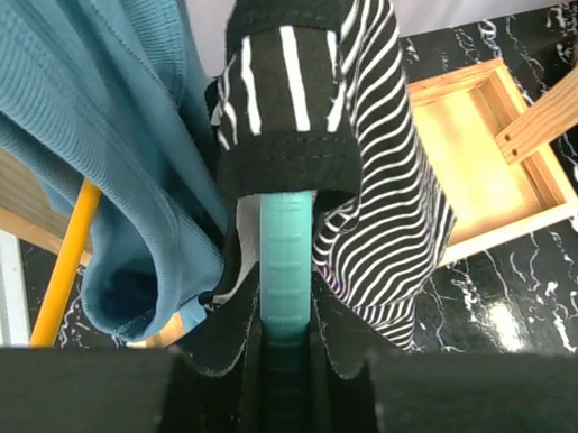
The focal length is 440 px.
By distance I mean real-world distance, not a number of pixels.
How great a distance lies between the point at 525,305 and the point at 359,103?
1.641 feet

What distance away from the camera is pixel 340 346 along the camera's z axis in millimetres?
78

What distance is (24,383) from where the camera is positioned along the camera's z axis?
0.033m

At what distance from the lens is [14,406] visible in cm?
3.2

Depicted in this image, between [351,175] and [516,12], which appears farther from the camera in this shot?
[516,12]

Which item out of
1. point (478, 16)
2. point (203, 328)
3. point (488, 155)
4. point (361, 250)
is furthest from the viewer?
point (478, 16)

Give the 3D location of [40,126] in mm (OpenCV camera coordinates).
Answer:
(-65, -24, 114)

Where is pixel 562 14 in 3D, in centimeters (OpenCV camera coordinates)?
(44.5, -33.0, 69.5)

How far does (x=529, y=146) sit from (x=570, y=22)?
0.295 metres

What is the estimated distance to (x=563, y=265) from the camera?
57.6 centimetres

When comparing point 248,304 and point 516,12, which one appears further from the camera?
point 516,12

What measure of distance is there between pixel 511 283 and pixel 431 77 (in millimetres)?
294

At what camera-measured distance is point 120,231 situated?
0.668ft

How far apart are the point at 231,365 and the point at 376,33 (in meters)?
0.138

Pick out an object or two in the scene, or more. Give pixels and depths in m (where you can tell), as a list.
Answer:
- blue garment (71, 109): 0.125 m
- teal hanger (285, 249)

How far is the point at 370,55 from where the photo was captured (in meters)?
0.164

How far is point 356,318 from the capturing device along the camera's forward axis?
93 millimetres

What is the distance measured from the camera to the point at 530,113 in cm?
53.7
